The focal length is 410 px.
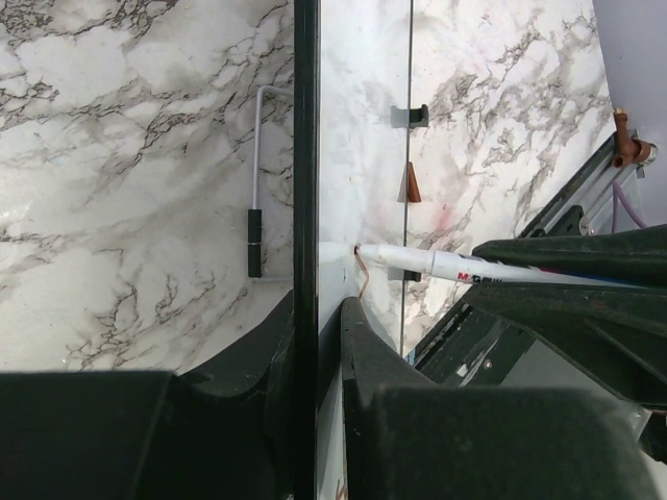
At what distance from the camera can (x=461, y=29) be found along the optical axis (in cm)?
43.6

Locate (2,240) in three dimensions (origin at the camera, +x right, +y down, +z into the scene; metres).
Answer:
(-0.197, -0.009, 0.238)

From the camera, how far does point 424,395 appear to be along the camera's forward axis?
34 millimetres

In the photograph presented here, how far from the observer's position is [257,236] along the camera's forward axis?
319 mm

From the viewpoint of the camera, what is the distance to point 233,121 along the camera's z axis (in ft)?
1.010

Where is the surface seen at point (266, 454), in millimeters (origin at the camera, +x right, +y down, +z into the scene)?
(-13, 36, 73)

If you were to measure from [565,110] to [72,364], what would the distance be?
0.642 meters

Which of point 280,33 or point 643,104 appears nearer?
point 280,33

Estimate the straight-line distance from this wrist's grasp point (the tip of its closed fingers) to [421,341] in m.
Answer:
0.324

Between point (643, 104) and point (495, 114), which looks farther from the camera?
point (643, 104)

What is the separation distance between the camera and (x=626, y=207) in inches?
27.28

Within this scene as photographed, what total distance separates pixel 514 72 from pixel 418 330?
1.105 feet

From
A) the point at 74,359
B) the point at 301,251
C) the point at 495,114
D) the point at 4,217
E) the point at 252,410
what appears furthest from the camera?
the point at 495,114

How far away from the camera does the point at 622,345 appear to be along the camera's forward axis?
0.131 meters

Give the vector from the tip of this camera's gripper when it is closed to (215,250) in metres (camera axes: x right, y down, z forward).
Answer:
(-0.086, -0.022, 0.161)

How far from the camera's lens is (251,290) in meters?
0.329

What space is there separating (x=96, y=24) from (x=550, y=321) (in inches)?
11.92

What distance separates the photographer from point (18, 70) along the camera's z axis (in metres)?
0.235

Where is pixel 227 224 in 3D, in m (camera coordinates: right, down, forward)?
(-0.083, -0.023, 0.313)

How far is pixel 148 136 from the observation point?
0.908 ft

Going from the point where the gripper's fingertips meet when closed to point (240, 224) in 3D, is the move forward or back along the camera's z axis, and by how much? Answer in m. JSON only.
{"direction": "forward", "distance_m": 0.169}

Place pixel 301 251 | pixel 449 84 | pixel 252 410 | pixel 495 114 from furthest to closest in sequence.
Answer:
pixel 495 114
pixel 449 84
pixel 301 251
pixel 252 410

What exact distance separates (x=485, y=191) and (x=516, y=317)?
374mm

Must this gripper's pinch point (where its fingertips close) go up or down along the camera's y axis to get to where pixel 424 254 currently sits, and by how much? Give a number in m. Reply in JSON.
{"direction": "up", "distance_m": 0.019}

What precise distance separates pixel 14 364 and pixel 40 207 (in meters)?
0.097

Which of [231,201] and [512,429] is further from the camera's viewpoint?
[231,201]

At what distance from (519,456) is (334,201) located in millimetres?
97
